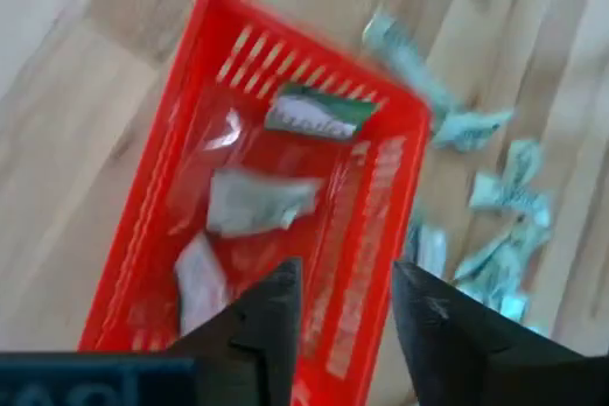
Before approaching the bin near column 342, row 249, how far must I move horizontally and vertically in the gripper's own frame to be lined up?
Right by 0.1 inches and down by 1.3 inches
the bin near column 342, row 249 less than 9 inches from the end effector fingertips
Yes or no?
Yes
